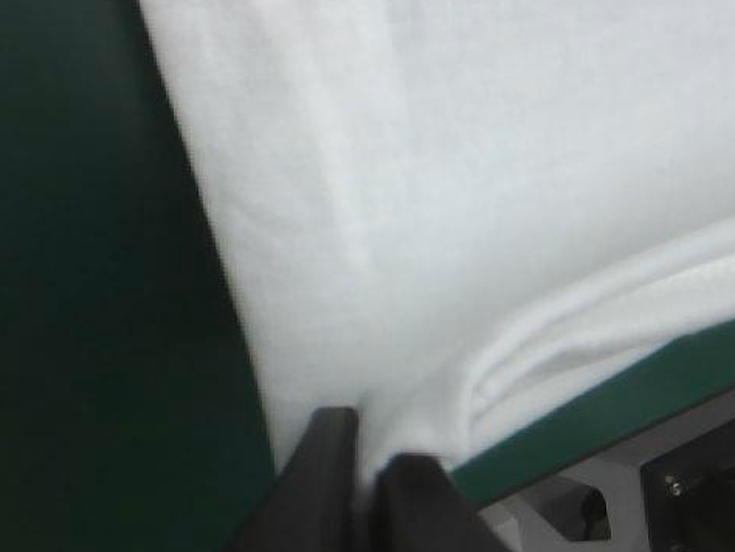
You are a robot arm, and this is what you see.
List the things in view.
White fabric, dark gripper fingers, green surface, grey and black equipment
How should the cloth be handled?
Grip it gently at an edge and move it slowly so it doesn't bunch up or snag.
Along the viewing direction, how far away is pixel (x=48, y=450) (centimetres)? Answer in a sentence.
It's about 16.6 centimeters away.
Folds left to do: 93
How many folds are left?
93 folds
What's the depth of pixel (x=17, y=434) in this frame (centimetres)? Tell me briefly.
Looks like 16.3 centimeters.
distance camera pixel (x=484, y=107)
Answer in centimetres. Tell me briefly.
Around 17.0 centimeters.
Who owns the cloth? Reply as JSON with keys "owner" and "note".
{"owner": null, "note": "can't tell from the photo"}
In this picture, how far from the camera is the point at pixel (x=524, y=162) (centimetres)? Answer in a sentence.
The camera is 17.7 centimeters from the point at pixel (x=524, y=162).
